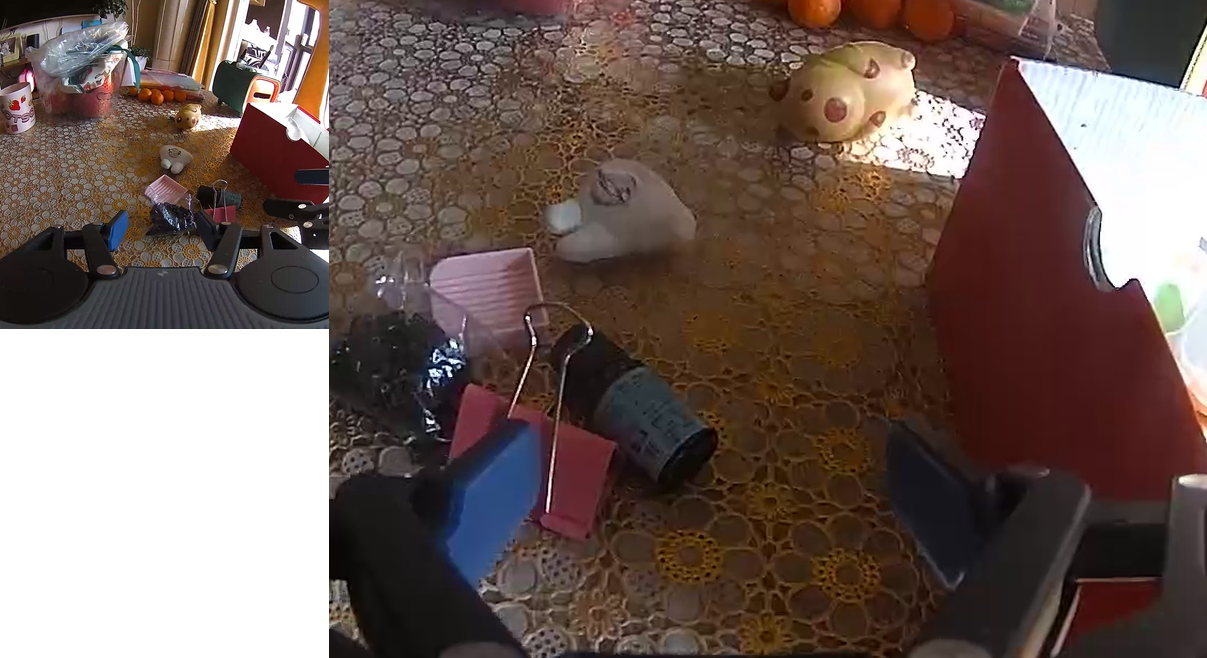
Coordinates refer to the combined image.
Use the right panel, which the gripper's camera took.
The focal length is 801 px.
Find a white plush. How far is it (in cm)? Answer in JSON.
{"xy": [624, 213], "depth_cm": 30.6}
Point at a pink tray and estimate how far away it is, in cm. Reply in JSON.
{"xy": [485, 288], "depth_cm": 29.2}
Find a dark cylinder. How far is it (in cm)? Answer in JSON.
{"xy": [645, 411], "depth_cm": 23.6}
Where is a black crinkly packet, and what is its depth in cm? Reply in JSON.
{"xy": [394, 363], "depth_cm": 23.5}
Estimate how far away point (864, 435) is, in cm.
26.8
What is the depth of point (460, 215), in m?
0.329
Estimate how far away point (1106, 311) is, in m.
0.185
